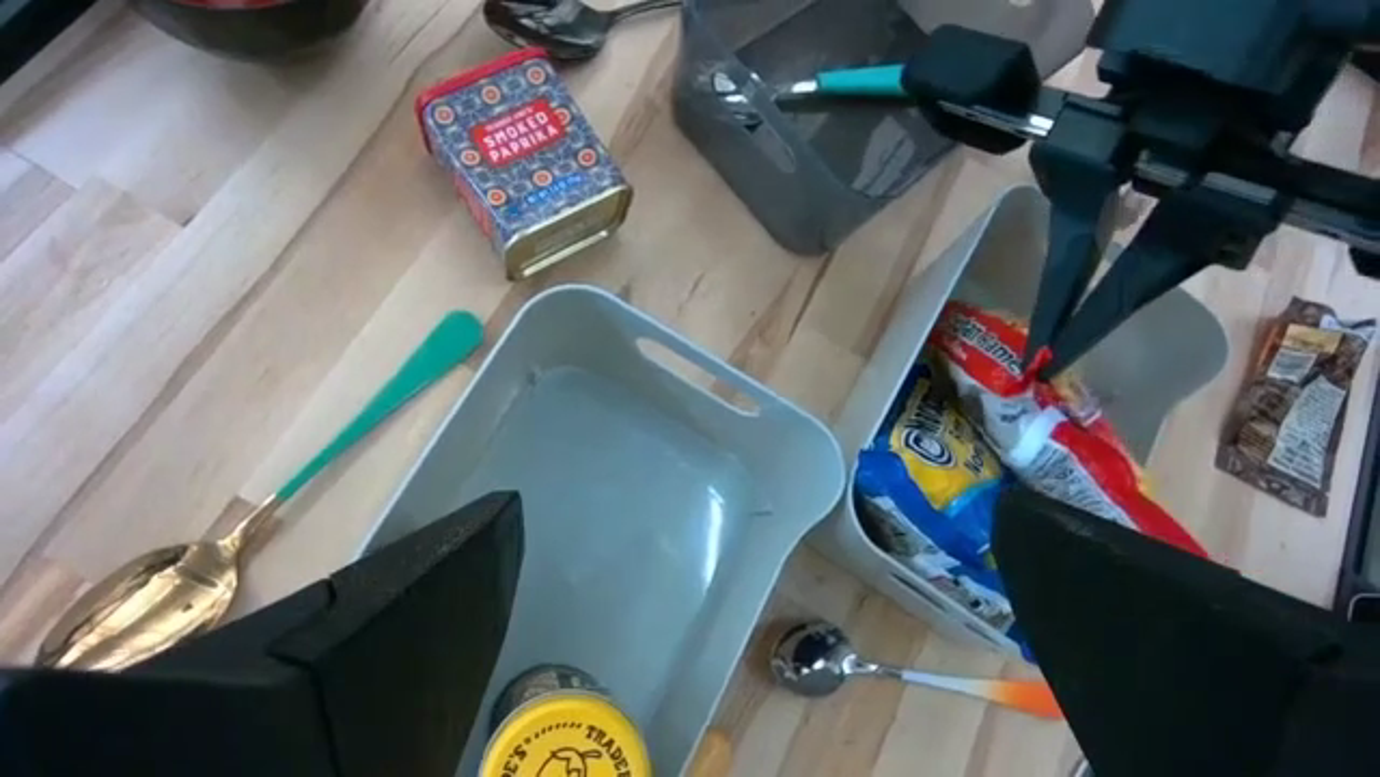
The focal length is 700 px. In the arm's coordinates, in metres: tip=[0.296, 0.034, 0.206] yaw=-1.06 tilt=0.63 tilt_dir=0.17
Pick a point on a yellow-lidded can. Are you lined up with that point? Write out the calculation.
Yellow-lidded can: at (568, 734)
Spot straight below the gripper: (606, 550)
Error right in the picture: about -0.022 m
Error up in the picture: about -0.053 m
Picture right, in the arm's axes = (cos(yaw), sin(yaw)) = (cos(-1.06), sin(-1.06)) = (0.489, -0.872)
Picture up, in the arm's axes = (-sin(yaw), cos(yaw)) = (0.872, 0.489)
Move = error right * picture right + error up * picture up = -0.022 * (0.489, -0.872) + (-0.053) * (0.872, 0.489) = (-0.057, -0.007) m
Target = tip + move = (0.296, 0.034) + (-0.057, -0.007) = (0.239, 0.027) m
Distance to move = sqrt((-0.057)^2 + (-0.007)^2) = 0.057 m
Lined up (within 0.02 m)? 0.057 >= 0.02, so no
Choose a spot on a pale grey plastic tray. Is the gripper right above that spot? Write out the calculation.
Pale grey plastic tray: at (678, 486)
Spot straight below the gripper: (606, 550)
Error right in the picture: about 0.033 m
Error up in the picture: about 0.030 m
Picture right, in the arm's axes = (cos(yaw), sin(yaw)) = (cos(-1.06), sin(-1.06)) = (0.489, -0.872)
Picture up, in the arm's axes = (-sin(yaw), cos(yaw)) = (0.872, 0.489)
Move = error right * picture right + error up * picture up = 0.033 * (0.489, -0.872) + 0.030 * (0.872, 0.489) = (0.042, -0.014) m
Target = tip + move = (0.296, 0.034) + (0.042, -0.014) = (0.338, 0.020) m
Distance to move = sqrt(0.042^2 + (-0.014)^2) = 0.044 m
Lined up (within 0.02 m)? 0.044 >= 0.02, so no
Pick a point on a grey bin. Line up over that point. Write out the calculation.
Grey bin: at (816, 169)
Spot straight below the gripper: (606, 550)
Error right in the picture: about 0.081 m
Error up in the picture: about 0.165 m
Picture right, in the arm's axes = (cos(yaw), sin(yaw)) = (cos(-1.06), sin(-1.06)) = (0.489, -0.872)
Picture up, in the arm's axes = (-sin(yaw), cos(yaw)) = (0.872, 0.489)
Move = error right * picture right + error up * picture up = 0.081 * (0.489, -0.872) + 0.165 * (0.872, 0.489) = (0.183, 0.010) m
Target = tip + move = (0.296, 0.034) + (0.183, 0.010) = (0.479, 0.044) m
Distance to move = sqrt(0.183^2 + 0.010^2) = 0.183 m
Lined up before moving (within 0.02 m)? 0.183 >= 0.02, so no
